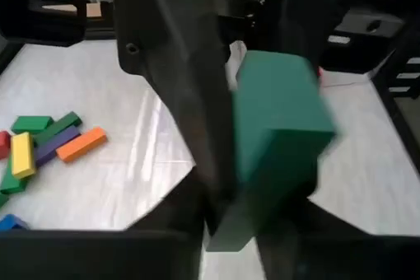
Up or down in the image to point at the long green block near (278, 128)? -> up
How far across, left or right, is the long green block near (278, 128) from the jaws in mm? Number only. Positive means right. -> 7
